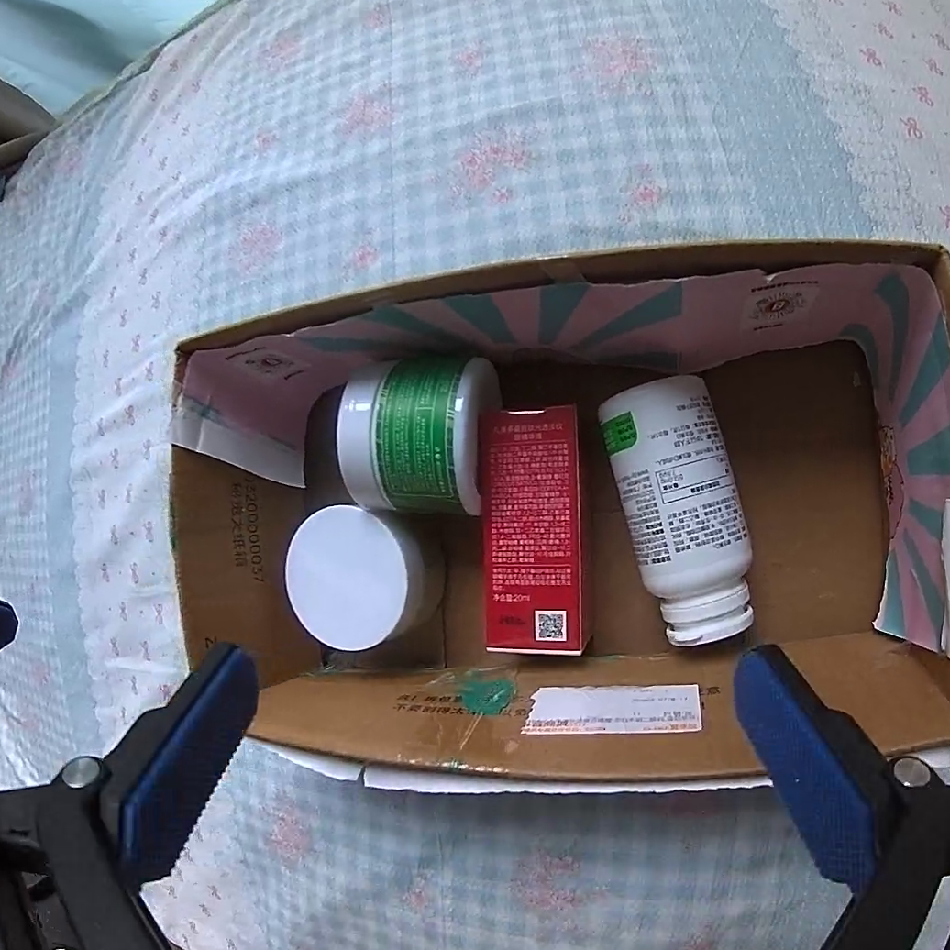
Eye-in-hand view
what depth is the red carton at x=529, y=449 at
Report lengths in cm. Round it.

Approximately 23 cm

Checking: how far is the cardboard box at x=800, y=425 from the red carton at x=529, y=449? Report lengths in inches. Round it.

Approximately 5 in

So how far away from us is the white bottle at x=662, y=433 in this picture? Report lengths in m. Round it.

Approximately 0.21 m

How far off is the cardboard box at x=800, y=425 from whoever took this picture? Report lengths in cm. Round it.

Approximately 23 cm

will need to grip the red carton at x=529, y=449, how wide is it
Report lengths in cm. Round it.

Approximately 4 cm

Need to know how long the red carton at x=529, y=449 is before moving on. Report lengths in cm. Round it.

Approximately 10 cm

